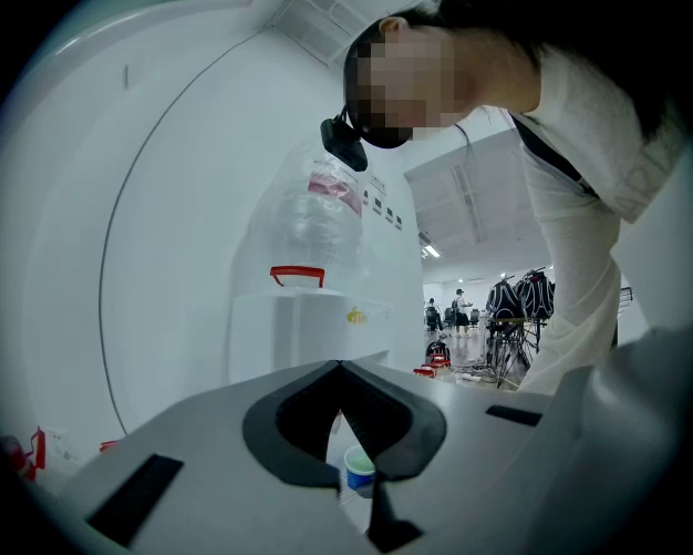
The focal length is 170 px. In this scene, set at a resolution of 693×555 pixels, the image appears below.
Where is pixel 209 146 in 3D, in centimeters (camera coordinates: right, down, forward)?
(-41.8, -40.3, 34.3)

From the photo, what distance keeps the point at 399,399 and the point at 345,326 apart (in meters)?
0.199

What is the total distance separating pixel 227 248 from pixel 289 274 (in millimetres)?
217

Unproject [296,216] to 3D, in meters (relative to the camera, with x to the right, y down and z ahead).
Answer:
(-0.107, -0.130, 0.335)

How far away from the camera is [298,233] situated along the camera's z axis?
0.330 metres

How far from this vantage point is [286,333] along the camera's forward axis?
0.626 ft

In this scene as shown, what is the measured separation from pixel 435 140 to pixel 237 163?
2080mm

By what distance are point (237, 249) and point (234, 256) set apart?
0.067 feet

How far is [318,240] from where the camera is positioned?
0.335m

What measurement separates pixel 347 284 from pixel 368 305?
111 mm

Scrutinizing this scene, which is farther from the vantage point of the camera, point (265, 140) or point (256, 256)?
point (265, 140)

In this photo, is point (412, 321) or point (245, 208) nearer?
point (245, 208)

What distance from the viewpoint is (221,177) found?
0.376 metres

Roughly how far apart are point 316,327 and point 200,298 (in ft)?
1.054

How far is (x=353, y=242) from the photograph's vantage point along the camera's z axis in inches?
15.37

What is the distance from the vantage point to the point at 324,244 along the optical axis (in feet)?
1.112

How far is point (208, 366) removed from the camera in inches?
11.72

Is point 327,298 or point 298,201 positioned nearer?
point 327,298

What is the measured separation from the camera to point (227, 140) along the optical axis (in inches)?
14.94

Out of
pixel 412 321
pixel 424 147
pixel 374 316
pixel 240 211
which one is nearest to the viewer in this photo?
pixel 374 316

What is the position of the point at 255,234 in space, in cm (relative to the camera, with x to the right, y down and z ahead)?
(-22.5, -10.7, 37.5)

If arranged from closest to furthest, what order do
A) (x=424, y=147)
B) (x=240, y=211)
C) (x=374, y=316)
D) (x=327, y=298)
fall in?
(x=327, y=298) < (x=374, y=316) < (x=240, y=211) < (x=424, y=147)

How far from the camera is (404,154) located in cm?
175.2
